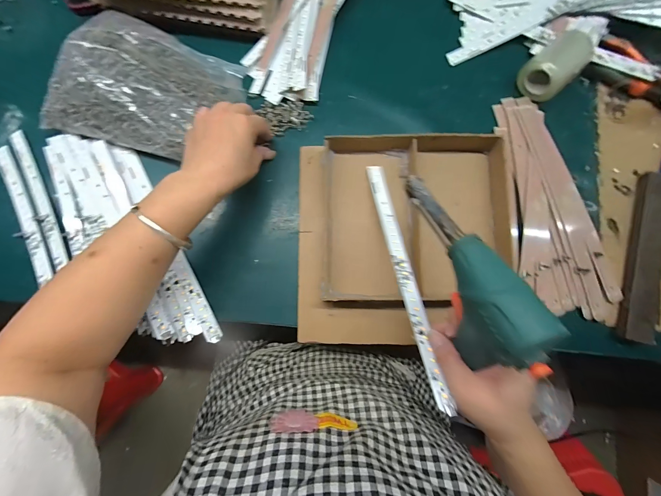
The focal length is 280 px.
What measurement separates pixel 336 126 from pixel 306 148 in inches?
2.08

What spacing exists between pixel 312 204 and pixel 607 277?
0.373 metres

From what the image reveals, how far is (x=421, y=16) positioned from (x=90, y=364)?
1.867 ft

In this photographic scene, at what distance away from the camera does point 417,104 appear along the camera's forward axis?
1.299 ft

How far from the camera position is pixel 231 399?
0.383 meters

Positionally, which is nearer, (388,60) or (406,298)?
(406,298)

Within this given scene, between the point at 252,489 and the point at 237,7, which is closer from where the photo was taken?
the point at 252,489

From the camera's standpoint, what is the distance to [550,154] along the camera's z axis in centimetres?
36.9

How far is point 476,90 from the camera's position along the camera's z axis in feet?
1.307

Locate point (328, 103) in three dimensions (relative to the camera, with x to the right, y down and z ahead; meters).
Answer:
(-0.003, -0.203, 0.398)

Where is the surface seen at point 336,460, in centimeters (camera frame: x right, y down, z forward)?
(0.4, 14.5, 19.4)

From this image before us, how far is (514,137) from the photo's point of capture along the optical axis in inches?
14.82

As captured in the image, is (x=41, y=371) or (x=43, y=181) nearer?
(x=41, y=371)

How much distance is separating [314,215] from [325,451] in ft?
0.825

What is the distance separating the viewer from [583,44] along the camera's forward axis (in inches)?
13.78

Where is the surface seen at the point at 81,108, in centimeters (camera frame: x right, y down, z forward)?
(-30.7, -17.2, 35.0)

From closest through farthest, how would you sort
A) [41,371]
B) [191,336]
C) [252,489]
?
1. [252,489]
2. [41,371]
3. [191,336]

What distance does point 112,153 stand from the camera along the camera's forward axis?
0.386 metres

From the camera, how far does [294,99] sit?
390mm

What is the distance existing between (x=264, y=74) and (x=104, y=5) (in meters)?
0.247

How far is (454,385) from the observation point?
0.811 ft

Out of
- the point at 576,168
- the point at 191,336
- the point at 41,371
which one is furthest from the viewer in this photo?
the point at 576,168

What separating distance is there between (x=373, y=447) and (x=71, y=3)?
2.278 feet
